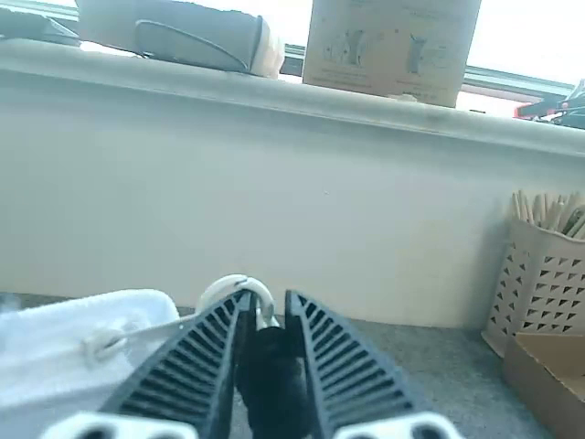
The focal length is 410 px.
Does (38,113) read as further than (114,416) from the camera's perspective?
Yes

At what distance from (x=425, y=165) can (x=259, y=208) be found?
0.209m

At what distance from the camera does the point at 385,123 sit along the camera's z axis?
1.552 ft

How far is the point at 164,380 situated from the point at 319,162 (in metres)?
0.407

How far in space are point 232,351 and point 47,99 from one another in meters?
0.434

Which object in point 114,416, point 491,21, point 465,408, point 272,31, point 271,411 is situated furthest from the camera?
point 491,21

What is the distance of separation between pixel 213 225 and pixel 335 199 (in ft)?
0.482

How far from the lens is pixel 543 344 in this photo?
47.9 centimetres

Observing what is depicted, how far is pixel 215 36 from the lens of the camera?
0.475 metres

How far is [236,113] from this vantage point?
45.0 cm

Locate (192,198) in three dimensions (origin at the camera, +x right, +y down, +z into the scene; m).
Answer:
(-0.126, -0.025, 0.466)

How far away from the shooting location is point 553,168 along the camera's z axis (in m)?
0.533

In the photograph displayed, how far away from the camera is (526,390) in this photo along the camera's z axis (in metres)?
0.429

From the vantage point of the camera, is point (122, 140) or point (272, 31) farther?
point (272, 31)

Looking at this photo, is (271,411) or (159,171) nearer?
(271,411)

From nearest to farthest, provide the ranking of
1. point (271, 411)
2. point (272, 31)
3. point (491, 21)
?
point (271, 411)
point (272, 31)
point (491, 21)

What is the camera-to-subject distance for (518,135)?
0.504 meters

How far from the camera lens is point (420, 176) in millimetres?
506

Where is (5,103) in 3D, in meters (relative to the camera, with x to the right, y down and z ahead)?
(-0.303, -0.118, 0.418)

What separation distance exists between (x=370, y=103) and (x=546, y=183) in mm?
263

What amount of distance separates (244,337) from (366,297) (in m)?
0.444

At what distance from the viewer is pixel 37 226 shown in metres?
0.452

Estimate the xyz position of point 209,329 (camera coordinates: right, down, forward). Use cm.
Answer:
(-2.3, 2.7, 10.3)
